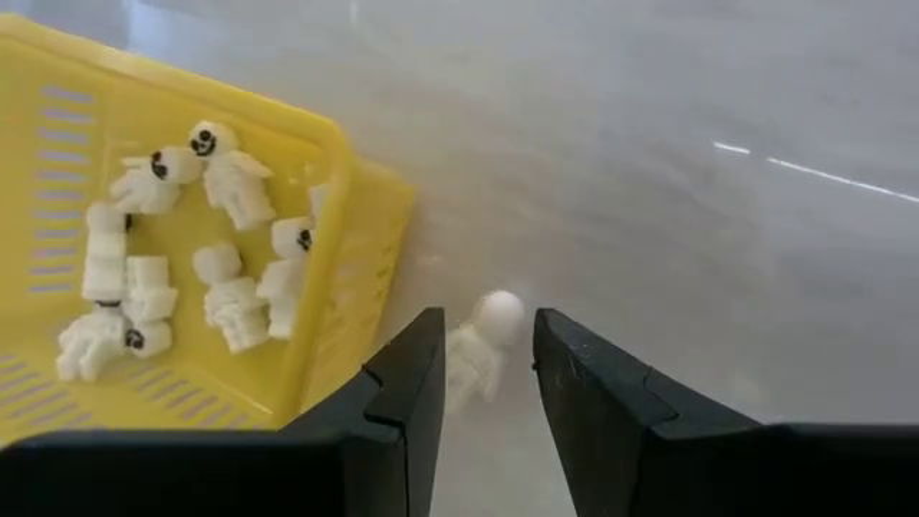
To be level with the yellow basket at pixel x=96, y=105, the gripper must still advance 6.1 centimeters.
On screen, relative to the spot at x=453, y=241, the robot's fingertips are lower.
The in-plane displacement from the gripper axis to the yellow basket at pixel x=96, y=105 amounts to 12.8 centimeters to the left and 4.9 centimeters up.
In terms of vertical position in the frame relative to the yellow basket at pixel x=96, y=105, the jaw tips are further down.
